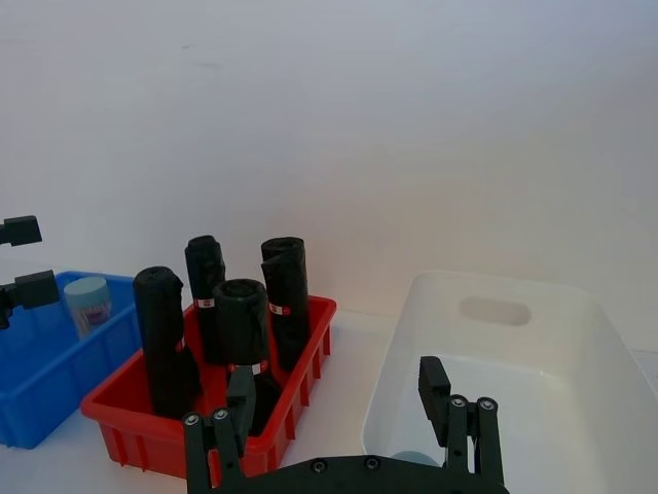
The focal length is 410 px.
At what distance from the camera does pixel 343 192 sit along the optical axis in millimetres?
556

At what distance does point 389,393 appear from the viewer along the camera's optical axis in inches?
13.99

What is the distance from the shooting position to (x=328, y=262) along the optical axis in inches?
23.78

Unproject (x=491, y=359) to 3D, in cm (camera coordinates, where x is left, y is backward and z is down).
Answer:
(-19.9, -48.9, 13.6)

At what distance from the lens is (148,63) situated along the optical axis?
56.8 cm

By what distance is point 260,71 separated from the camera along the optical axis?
52.8cm

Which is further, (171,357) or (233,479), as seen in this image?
(171,357)

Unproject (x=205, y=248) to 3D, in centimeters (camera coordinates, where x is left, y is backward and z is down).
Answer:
(13.6, -45.0, 0.1)

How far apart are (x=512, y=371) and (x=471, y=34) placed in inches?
15.24

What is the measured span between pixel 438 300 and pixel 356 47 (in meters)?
0.318

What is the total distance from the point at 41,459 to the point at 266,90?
476 mm

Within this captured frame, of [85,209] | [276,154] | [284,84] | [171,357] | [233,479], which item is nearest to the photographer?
[233,479]

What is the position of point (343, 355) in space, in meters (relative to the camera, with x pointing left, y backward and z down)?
(-0.021, -0.522, 0.139)

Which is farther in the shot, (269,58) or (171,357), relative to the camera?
(269,58)

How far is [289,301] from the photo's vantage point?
0.446m

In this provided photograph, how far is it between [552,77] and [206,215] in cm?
49.6

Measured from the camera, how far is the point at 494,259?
20.94 inches

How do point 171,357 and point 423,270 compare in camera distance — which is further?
point 423,270

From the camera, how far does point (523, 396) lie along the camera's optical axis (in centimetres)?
43.7

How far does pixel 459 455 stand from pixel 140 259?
2.268 ft

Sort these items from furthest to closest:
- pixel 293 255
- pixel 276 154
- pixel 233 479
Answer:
pixel 276 154 → pixel 293 255 → pixel 233 479

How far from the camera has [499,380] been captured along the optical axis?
18.20 inches

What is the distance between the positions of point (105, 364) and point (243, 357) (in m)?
0.226
